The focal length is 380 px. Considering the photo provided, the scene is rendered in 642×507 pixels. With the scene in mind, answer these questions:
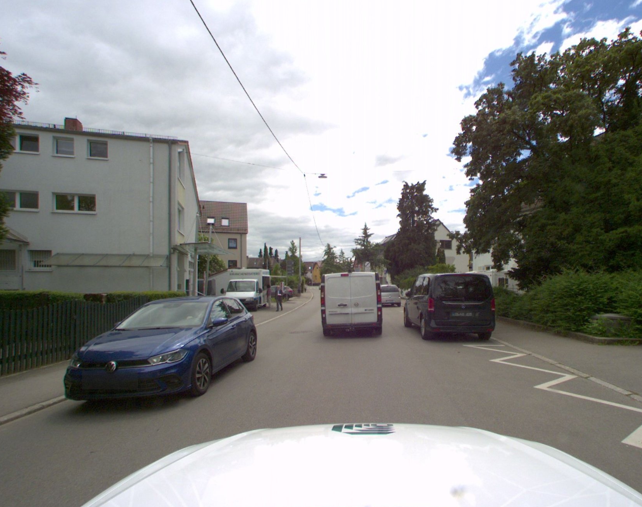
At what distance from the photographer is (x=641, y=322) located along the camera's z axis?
834 centimetres

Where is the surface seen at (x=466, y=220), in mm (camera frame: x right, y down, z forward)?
(6592, -1441, 16293)

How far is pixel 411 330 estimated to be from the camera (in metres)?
12.0

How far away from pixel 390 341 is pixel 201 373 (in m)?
5.46

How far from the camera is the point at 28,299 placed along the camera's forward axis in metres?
11.6

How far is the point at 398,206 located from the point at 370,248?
767 centimetres

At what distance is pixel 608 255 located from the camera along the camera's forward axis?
40.5ft

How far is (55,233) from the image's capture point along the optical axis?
62.4 feet

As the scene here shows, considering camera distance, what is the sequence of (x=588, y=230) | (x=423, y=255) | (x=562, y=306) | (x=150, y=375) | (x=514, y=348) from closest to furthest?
(x=150, y=375)
(x=514, y=348)
(x=562, y=306)
(x=588, y=230)
(x=423, y=255)

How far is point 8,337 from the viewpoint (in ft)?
24.3

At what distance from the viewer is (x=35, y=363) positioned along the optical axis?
26.1 feet

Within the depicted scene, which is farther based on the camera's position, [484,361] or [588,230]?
[588,230]

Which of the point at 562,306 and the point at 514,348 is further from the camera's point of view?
the point at 562,306

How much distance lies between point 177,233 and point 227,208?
33.3 metres

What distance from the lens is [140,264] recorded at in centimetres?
1826

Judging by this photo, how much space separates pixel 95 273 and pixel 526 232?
63.1ft

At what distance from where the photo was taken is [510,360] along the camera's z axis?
693 centimetres

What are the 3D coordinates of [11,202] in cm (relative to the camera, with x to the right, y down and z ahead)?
(-550, -86, 745)

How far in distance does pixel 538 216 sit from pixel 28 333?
14355 millimetres

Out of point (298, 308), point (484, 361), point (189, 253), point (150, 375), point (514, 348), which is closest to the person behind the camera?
point (150, 375)

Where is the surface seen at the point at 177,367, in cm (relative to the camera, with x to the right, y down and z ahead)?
(-205, 166, 560)

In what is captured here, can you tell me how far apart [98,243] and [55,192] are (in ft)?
9.70

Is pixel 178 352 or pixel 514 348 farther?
pixel 514 348
